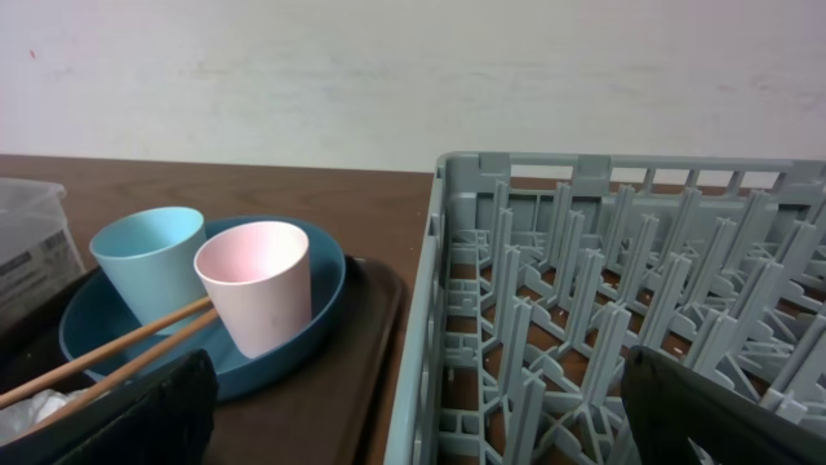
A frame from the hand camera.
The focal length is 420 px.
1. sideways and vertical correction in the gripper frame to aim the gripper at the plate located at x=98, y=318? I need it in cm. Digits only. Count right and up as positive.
-23.2, -11.6
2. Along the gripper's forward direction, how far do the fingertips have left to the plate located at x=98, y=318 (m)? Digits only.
0.180
